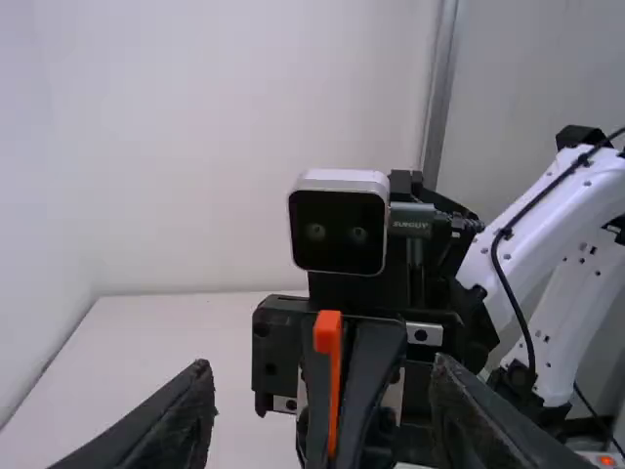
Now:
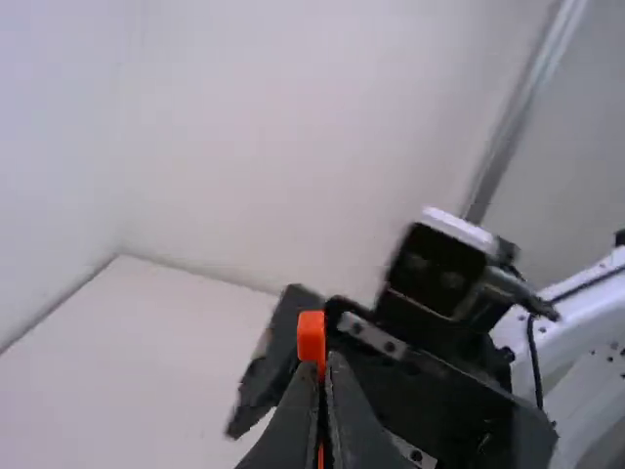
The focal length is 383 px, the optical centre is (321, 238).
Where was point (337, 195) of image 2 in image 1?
[294, 180]
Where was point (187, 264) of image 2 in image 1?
[168, 287]
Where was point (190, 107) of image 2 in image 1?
[122, 133]
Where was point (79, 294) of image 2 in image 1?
[66, 348]
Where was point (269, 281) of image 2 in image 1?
[253, 282]
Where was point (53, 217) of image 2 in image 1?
[12, 281]
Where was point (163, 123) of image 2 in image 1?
[100, 156]
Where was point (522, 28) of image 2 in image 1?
out of view
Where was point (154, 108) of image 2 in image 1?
[86, 144]
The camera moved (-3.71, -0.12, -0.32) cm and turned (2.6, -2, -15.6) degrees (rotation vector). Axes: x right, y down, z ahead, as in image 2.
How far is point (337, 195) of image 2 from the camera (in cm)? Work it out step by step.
In image 1: (294, 180)
Lens distortion: small
Without the rotation = (294, 180) rotated by (-2.6, 2, 15.6) degrees = (321, 194)
Parallax in x = 321 - 337 = -16 px
Pixels from centre = 321 - 321 = 0 px
Depth = (focal length × move right - pixels from centre × move ahead) / parallax = (383 × (-3.71) - 0 × (-0.32)) / (-16) = (-1420.93 - 0) / (-16) = -1420.93 / (-16) = 88.8 cm
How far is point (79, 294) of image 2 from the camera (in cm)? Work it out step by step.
In image 1: (66, 348)
Lens distortion: small
Without the rotation = (66, 348) rotated by (-2.6, 2, 15.6) degrees = (60, 294)
Parallax in x = 60 - 79 = -19 px
Pixels from centre = 60 - 321 = -261 px
Depth = (focal length × move right - pixels from centre × move ahead) / parallax = (383 × (-3.71) - (-261) × (-0.32)) / (-19) = (-1420.93 - 83.52) / (-19) = -1504.45 / (-19) = 79.2 cm
